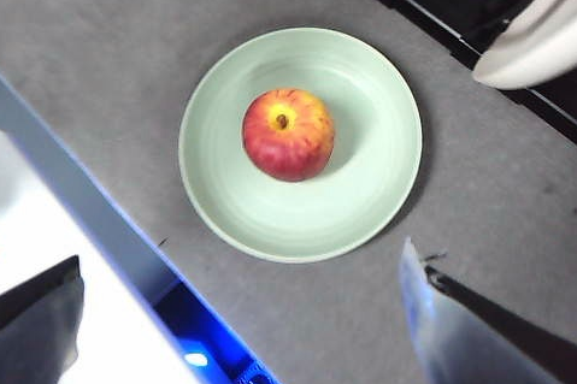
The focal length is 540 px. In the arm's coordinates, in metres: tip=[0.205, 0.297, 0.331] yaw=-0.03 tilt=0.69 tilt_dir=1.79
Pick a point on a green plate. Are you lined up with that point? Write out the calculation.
Green plate: pixel (318, 218)
Where the gripper would land if lowered straight down: (319, 312)
Offset right in the image ≈ 0.002 m
Offset up in the image ≈ 0.073 m
Image right, in the arm's axes = (cos(yaw), sin(yaw)) = (cos(-0.03), sin(-0.03)) = (1.000, -0.030)
Image up, in the arm's axes = (-sin(yaw), cos(yaw)) = (0.030, 1.000)
Move = offset right × image right + offset up × image up = 0.002 × (1.000, -0.030) + 0.073 × (0.030, 1.000) = (0.004, 0.073) m
Goal = tip + move = (0.205, 0.297) + (0.004, 0.073) = (0.209, 0.370) m
Length of the move = √(0.004² + 0.073²) = 0.073 m
Lined up (within 0.02 m)? 0.073 ≥ 0.02, so no
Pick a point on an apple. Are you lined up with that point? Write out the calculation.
Apple: pixel (287, 122)
Where the gripper would land if lowered straight down: (319, 312)
Offset right in the image ≈ -0.016 m
Offset up in the image ≈ 0.134 m
Image right, in the arm's axes = (cos(yaw), sin(yaw)) = (cos(-0.03), sin(-0.03)) = (1.000, -0.030)
Image up, in the arm's axes = (-sin(yaw), cos(yaw)) = (0.030, 1.000)
Move = offset right × image right + offset up × image up = -0.016 × (1.000, -0.030) + 0.134 × (0.030, 1.000) = (-0.012, 0.134) m
Goal = tip + move = (0.205, 0.297) + (-0.012, 0.134) = (0.193, 0.431) m
Length of the move = √((-0.012)² + 0.134²) = 0.135 m
Lined up (within 0.02 m)? 0.135 ≥ 0.02, so no
